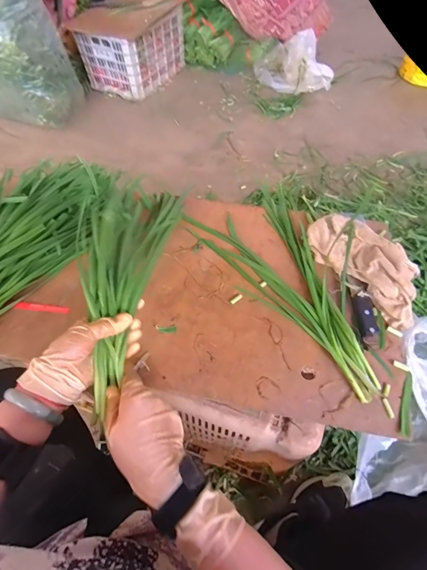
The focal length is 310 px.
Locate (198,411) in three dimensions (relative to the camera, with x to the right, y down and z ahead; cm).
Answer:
(-2.2, 19.1, 47.2)

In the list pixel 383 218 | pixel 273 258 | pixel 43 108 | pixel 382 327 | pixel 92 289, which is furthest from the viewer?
pixel 43 108

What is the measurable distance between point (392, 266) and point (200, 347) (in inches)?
13.49

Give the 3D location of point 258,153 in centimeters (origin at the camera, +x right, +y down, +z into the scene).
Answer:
(19.6, -57.8, 136.8)

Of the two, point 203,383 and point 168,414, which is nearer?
point 168,414

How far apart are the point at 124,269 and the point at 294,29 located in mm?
2095

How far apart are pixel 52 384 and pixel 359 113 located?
1.751 metres

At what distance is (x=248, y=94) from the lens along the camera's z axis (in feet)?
5.365

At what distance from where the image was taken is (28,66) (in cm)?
125.3

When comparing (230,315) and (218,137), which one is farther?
(218,137)

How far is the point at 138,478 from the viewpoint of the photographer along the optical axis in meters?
0.293

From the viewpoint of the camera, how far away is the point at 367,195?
1.199 metres

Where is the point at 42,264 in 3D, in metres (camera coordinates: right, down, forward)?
(-0.310, -0.038, 0.565)

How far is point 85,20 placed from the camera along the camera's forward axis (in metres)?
1.459

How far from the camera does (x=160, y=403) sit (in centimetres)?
34.5

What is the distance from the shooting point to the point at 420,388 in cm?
67.4

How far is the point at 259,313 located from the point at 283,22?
2.018 m

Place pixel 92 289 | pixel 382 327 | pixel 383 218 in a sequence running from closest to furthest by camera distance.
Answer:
pixel 92 289 < pixel 382 327 < pixel 383 218

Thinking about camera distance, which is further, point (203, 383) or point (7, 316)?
point (7, 316)

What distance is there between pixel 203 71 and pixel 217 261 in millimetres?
1640

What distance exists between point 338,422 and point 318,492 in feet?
1.171

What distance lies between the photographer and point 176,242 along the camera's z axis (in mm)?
598

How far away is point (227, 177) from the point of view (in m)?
1.298
